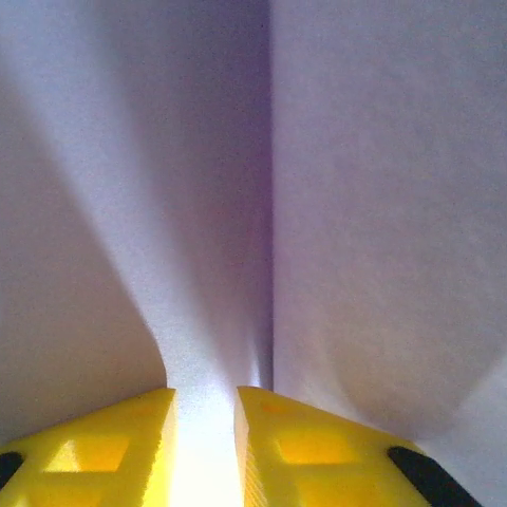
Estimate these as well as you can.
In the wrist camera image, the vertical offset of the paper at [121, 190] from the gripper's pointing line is 53 mm up.
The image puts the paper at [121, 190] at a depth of 62 mm.
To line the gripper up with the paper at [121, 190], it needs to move 13 mm to the left.
